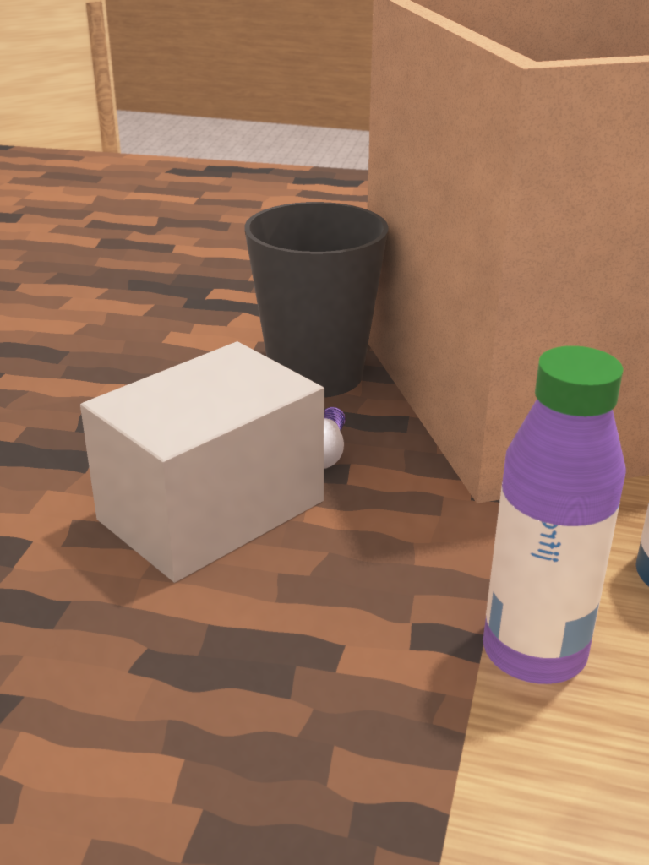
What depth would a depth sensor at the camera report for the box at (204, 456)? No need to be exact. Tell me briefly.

Around 18 in.

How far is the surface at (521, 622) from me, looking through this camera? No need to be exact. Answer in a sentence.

The camera is 16 in from the surface at (521, 622).

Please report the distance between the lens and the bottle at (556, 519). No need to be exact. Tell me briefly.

Estimated at 15 in.

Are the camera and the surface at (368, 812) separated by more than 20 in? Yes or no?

no

